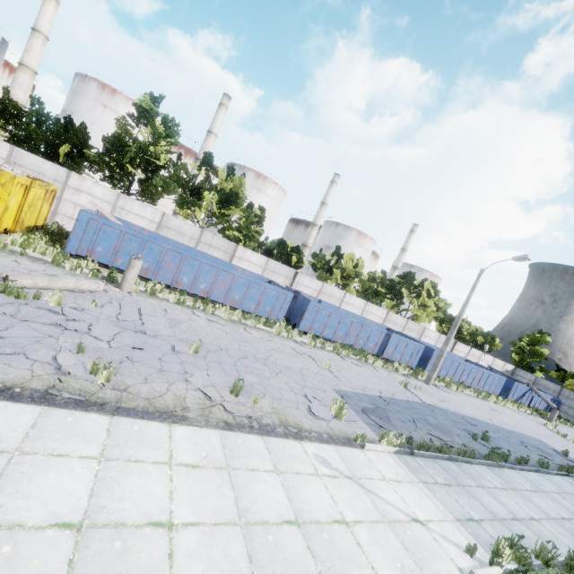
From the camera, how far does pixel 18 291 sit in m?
7.53

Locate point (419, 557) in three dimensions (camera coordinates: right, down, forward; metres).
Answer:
(2.26, 4.62, 4.91)

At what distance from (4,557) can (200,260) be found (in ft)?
44.3

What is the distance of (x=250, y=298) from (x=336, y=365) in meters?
6.23

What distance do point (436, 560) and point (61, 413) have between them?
682cm

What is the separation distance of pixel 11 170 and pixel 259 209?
20688 mm

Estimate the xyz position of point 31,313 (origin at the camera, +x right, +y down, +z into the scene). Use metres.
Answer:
(-6.40, 0.66, 7.20)

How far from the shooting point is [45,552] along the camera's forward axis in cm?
291

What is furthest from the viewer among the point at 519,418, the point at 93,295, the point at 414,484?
the point at 519,418

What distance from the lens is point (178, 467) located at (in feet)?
15.1

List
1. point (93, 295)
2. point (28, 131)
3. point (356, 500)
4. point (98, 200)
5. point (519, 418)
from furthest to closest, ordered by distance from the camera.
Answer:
point (519, 418) > point (28, 131) > point (98, 200) > point (93, 295) > point (356, 500)

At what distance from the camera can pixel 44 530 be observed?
3082mm

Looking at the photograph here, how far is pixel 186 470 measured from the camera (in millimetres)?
4605

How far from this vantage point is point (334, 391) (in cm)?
1105

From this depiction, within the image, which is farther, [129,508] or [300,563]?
[300,563]

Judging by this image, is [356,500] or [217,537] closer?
[217,537]

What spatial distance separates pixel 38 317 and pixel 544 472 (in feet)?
63.1

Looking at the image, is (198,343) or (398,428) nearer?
(198,343)

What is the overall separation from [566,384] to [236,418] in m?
53.9

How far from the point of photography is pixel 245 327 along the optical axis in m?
14.2

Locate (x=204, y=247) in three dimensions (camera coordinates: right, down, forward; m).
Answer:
(-6.32, -3.01, 22.11)

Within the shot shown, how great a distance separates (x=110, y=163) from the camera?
20.6 m

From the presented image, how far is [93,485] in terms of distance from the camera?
376cm
